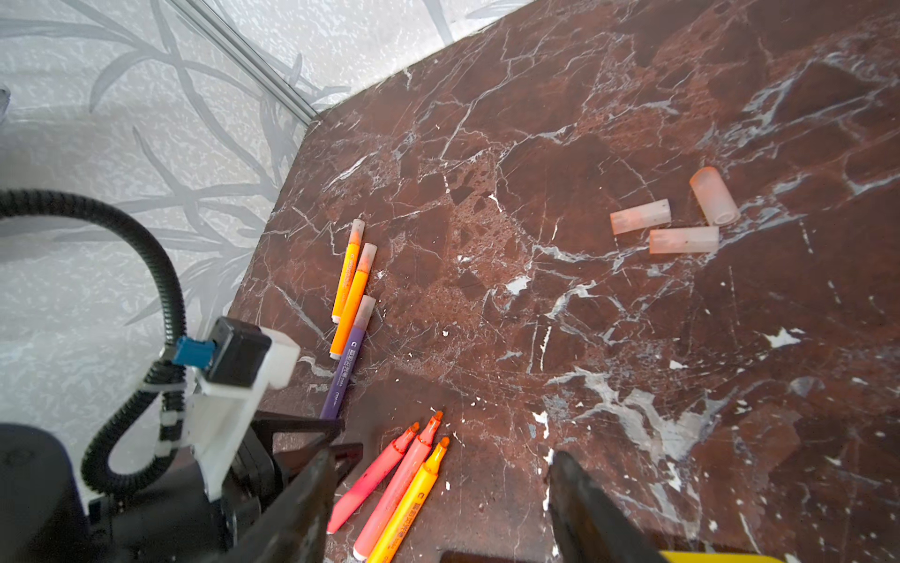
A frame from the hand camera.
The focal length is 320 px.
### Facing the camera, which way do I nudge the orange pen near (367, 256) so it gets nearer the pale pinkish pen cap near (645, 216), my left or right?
Left.

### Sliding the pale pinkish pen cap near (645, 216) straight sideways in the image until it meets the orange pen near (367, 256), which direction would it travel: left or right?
Left.

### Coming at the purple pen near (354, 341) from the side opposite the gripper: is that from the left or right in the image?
Left.

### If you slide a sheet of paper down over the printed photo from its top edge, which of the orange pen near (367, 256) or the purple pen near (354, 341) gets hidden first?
The orange pen.

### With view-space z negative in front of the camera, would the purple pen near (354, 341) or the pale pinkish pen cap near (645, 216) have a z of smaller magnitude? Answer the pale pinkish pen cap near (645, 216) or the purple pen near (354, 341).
The pale pinkish pen cap.

